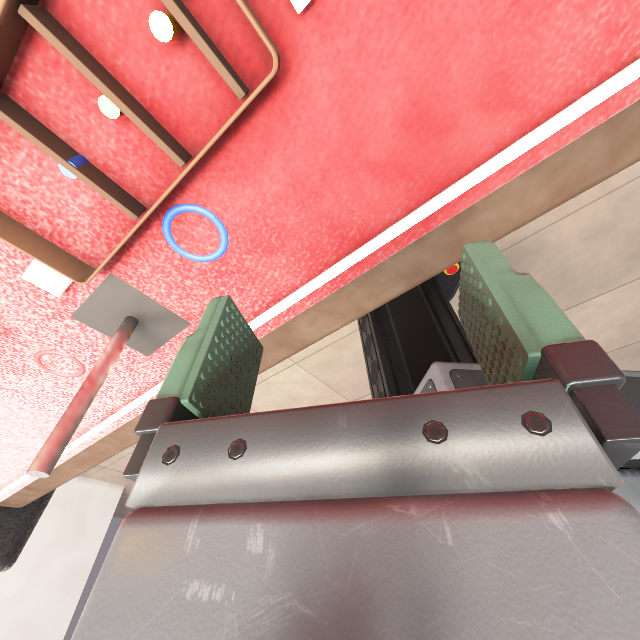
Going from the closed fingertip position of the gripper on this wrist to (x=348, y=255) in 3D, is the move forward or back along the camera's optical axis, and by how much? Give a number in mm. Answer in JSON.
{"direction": "forward", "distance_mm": 180}

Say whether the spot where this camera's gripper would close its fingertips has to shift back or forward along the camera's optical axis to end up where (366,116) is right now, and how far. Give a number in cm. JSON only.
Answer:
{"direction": "forward", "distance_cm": 10.2}

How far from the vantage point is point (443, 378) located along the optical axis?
27.8 cm

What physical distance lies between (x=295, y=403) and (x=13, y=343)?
164.8cm

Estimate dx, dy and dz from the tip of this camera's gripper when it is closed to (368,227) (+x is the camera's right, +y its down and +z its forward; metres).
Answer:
(0.038, -0.087, 0.166)

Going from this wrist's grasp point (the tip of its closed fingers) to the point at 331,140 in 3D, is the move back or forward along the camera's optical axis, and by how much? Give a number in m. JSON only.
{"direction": "forward", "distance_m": 0.112}

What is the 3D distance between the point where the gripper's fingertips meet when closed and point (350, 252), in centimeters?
19.8

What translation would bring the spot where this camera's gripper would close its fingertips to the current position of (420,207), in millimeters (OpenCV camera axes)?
(83, -99, 146)

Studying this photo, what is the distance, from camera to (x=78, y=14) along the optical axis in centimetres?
18.8

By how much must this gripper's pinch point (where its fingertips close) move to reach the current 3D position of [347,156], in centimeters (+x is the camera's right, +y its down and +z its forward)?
(1.2, -13.3, 12.1)

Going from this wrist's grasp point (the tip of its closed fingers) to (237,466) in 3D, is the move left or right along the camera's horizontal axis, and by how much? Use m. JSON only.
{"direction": "left", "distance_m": 0.029}

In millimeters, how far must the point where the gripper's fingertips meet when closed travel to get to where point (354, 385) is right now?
1749

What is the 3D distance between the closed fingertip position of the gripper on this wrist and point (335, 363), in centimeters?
155.1

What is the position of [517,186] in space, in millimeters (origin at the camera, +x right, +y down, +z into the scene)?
(190, -128, 282)

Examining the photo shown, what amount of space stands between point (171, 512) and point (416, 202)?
0.29 meters

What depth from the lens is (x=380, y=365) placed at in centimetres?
66.9

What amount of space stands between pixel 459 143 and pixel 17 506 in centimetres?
139.6

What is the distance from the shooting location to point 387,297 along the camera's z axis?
0.37 meters

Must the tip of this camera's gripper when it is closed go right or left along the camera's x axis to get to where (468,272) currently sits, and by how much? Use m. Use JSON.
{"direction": "right", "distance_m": 0.042}

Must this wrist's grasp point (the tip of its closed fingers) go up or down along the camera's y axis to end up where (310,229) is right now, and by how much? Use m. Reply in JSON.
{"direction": "up", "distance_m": 0.084}
